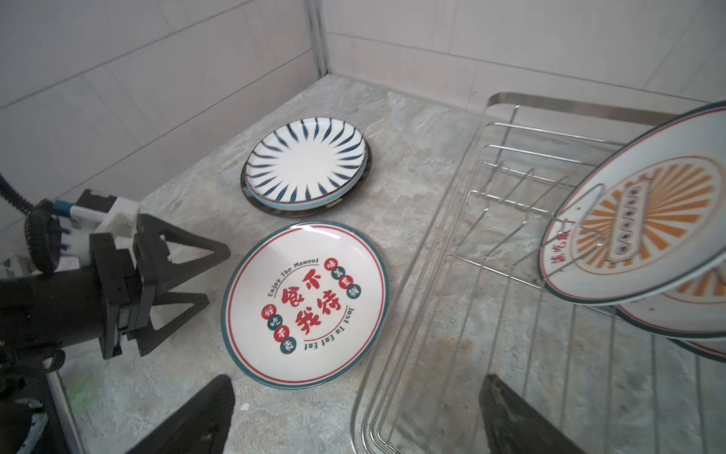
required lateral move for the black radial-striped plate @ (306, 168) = Left.
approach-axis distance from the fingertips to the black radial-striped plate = 367 millimeters.
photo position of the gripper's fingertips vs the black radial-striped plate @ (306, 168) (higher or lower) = Lower.
